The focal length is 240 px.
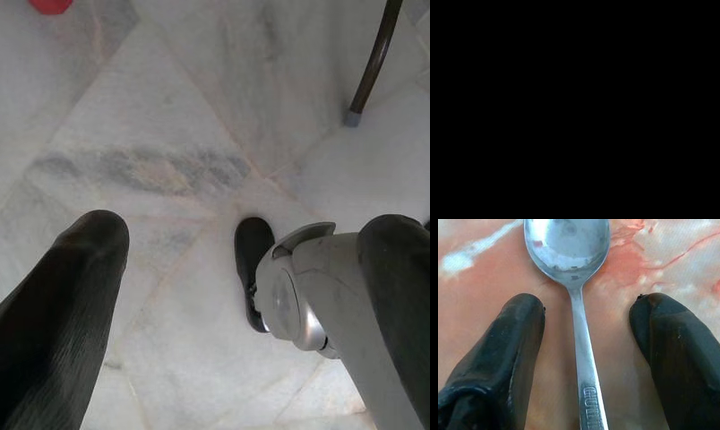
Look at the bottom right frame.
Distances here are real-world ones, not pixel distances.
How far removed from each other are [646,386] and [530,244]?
8.8 centimetres

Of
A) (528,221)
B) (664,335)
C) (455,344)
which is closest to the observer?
(664,335)

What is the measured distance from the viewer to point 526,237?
0.409ft

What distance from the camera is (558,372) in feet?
0.29

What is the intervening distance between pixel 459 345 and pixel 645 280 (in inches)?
3.38

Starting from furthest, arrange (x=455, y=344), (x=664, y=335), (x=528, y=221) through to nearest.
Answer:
(x=528, y=221), (x=455, y=344), (x=664, y=335)

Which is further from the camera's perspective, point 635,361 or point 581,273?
point 581,273

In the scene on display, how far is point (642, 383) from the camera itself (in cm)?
8.6

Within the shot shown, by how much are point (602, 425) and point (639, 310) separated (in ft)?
0.16

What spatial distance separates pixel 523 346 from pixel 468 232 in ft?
0.33

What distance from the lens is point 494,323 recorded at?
0.08 meters

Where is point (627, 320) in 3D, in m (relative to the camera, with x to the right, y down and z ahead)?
(0.020, -0.002, 0.102)

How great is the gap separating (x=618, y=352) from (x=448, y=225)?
12.2 cm

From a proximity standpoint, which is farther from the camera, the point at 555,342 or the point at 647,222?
the point at 647,222

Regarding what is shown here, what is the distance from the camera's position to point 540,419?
3.21 inches

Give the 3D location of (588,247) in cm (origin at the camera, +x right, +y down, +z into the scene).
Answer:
(0.5, -3.8, 12.1)

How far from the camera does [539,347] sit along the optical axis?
0.10 m

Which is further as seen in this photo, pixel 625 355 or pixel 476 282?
pixel 476 282

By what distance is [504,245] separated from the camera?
0.418ft

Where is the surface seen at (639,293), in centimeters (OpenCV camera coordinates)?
(2.7, -1.4, 10.8)

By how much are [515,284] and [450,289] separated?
32 mm

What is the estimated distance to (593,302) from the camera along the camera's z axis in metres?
0.11

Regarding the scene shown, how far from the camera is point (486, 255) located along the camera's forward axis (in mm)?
126
